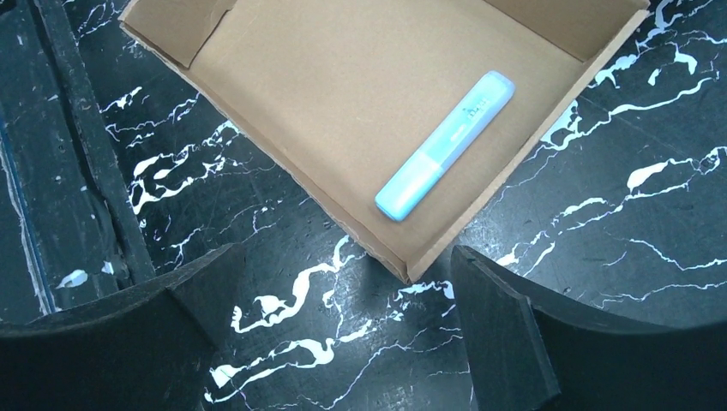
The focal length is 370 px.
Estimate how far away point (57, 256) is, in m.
0.312
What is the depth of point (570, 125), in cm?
24.2
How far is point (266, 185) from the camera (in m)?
0.280
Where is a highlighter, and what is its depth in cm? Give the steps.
Position in the image: (440, 150)
Edges: (384, 213), (505, 77)
Apparent span = sqrt((505 - 384)^2 + (213 - 77)^2) = 182 px
Actual span: about 11.8 cm
Distance from the camera = focal length * actual span / apparent span = 370 * 11.8 / 182 = 24.0 cm
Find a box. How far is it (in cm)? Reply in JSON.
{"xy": [337, 76], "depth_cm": 27.7}
